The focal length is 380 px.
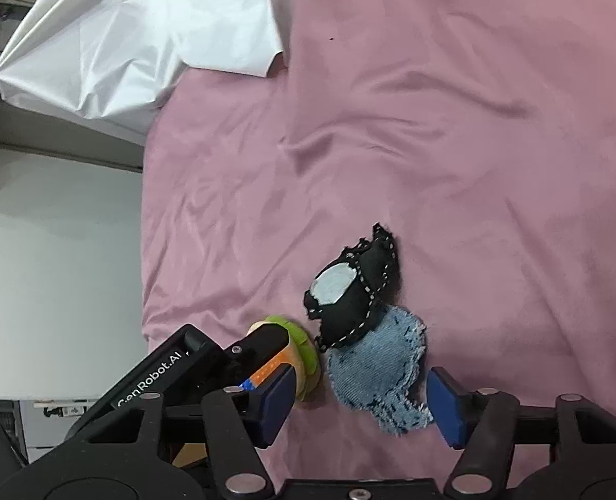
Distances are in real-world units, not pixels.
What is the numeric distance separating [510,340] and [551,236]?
46mm

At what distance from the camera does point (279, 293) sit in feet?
0.871

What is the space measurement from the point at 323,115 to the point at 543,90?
0.476ft

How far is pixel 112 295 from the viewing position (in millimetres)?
1327

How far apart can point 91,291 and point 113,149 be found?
0.559 m

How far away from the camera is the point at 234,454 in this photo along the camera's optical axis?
0.211 ft

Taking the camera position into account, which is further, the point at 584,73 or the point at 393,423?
the point at 393,423

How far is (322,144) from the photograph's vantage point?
0.240 meters

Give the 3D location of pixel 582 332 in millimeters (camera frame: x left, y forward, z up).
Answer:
(-100, 113, -29)

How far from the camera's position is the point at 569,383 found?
0.115 metres

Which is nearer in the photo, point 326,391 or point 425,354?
point 425,354

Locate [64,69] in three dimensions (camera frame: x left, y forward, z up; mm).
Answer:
(434, 519, 318)

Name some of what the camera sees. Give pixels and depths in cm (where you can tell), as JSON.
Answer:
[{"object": "burger", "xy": [306, 347]}, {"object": "grey floor", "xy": [40, 270], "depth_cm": 115.7}, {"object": "black plush", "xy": [352, 288], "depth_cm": 18.7}]

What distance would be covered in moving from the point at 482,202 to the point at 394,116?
0.257 feet

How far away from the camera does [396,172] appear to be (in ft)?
0.651

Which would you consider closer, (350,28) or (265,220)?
(350,28)

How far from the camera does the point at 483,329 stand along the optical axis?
0.149 metres

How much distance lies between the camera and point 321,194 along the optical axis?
0.801 ft
